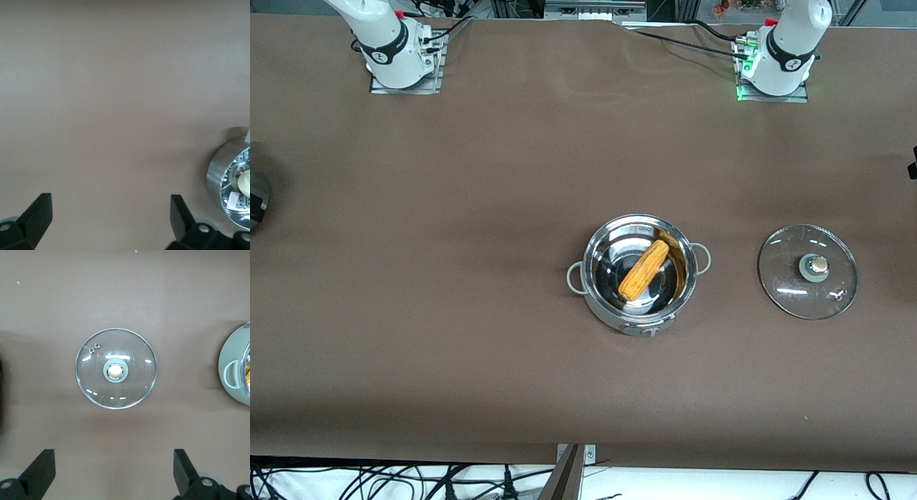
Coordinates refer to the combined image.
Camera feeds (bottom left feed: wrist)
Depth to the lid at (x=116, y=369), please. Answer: Roughly 561 mm
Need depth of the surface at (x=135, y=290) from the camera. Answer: Roughly 572 mm
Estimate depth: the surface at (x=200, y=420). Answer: Roughly 623 mm
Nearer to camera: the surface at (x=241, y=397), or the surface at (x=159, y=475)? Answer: The surface at (x=241, y=397)
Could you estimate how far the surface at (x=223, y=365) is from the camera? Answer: Roughly 544 mm
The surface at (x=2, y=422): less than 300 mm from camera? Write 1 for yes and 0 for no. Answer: 0
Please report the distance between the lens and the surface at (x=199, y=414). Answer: Roughly 621 mm
